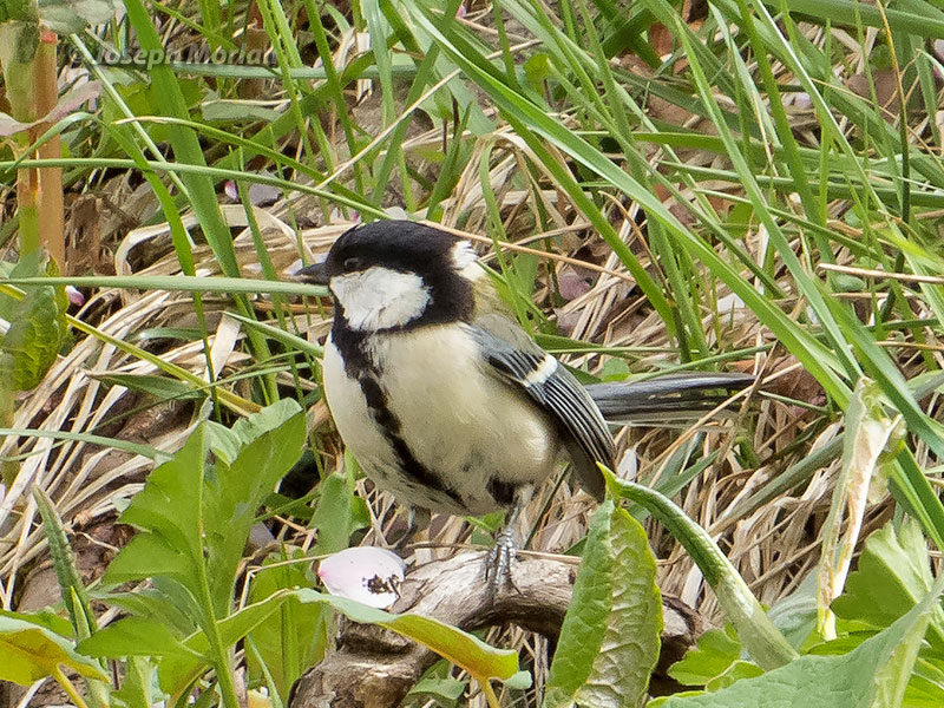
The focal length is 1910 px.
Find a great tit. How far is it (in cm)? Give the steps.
Location: (456, 380)
Edge pixels: (318, 263), (601, 497)
Size in pixels = sqrt((601 - 318)**2 + (497 - 263)**2) = 367 px
Physical size ~ 8.0 cm
Depth = focal length * physical size / size in pixels = 1910 * 8.0 / 367 = 41.6 cm
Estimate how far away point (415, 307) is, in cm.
41.8
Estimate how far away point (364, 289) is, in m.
0.418
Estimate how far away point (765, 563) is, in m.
0.427
